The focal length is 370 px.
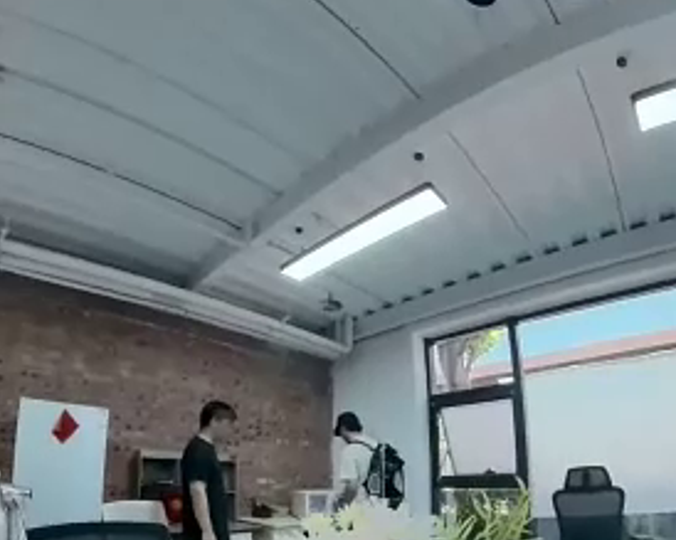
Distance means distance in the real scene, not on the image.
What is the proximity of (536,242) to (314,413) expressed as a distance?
2719mm

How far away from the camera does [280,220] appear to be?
8.054ft

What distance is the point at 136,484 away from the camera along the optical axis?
7.266 feet

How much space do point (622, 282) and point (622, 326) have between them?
1.209ft

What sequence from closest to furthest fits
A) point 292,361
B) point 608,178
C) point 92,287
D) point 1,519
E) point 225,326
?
point 1,519 < point 608,178 < point 92,287 < point 225,326 < point 292,361

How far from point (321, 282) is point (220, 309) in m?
0.975

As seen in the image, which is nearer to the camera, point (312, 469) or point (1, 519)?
point (1, 519)

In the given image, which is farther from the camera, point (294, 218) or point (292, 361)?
point (292, 361)

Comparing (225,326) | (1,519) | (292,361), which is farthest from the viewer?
(292,361)

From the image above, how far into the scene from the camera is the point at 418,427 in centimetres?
327.4

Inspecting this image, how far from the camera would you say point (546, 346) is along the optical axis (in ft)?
9.962

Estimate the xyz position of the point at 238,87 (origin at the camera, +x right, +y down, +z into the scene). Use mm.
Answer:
(-459, -901, 1819)

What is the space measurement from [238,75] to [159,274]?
203.1 centimetres

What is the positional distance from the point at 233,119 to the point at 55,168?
113.7 centimetres

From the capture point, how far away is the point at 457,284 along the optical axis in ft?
11.349

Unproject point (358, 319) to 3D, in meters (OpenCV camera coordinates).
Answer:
(0.235, 0.534, 4.134)

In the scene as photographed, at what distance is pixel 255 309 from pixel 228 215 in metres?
1.349

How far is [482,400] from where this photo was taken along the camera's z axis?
318.5 cm

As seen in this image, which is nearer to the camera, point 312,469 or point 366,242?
point 366,242

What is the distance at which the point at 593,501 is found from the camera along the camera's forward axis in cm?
188.3

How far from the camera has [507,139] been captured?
207.0 centimetres

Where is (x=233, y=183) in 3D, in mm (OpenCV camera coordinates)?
(-643, -561, 2392)

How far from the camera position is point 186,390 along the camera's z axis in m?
2.883
